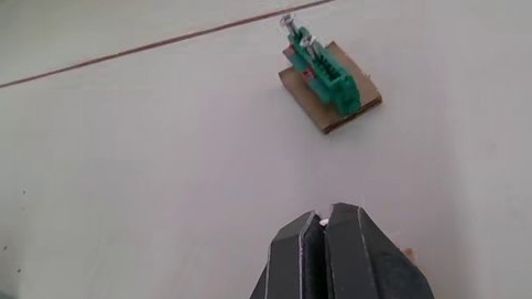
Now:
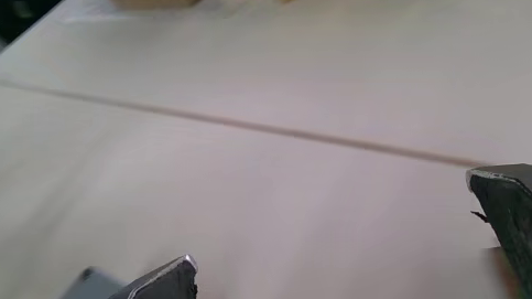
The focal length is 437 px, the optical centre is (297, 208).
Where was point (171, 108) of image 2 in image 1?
out of view
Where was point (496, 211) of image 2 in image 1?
on the gripper
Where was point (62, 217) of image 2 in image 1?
out of view
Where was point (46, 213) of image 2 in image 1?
out of view
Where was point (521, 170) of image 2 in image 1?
on the gripper
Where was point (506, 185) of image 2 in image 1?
on the gripper
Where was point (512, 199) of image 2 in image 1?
on the gripper
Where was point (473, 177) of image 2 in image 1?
on the gripper
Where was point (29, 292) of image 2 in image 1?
out of view
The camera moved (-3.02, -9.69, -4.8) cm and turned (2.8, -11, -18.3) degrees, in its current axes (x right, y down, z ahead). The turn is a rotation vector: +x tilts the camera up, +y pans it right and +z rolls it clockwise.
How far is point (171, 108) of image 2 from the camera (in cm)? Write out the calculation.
Match in image 1: out of view, so can't triangulate
Estimated depth ≈ 35.2 cm
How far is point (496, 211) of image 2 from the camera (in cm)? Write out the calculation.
Match in image 1: it moves with the camera, so can't triangulate
Estimated depth ≈ 9.2 cm
